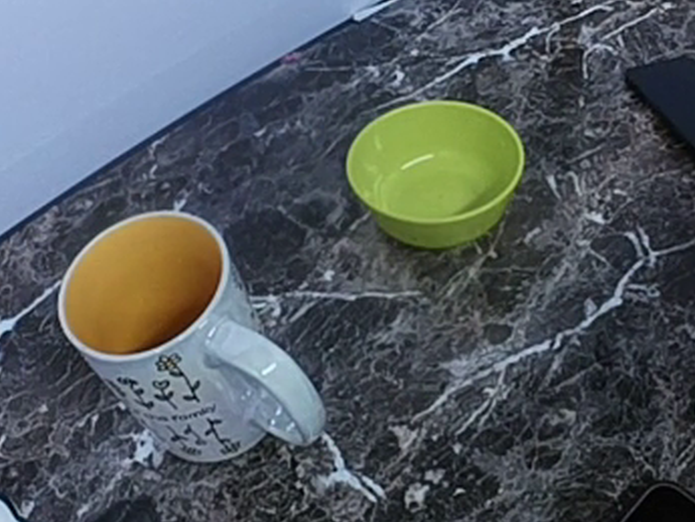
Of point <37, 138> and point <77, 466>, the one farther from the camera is point <37, 138>.
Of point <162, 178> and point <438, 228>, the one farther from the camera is point <162, 178>.
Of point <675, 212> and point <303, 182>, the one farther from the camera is point <303, 182>.
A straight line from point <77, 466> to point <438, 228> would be 26.5 cm long.
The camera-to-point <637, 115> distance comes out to 50.3 cm.
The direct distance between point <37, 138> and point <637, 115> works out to 48.9 cm.
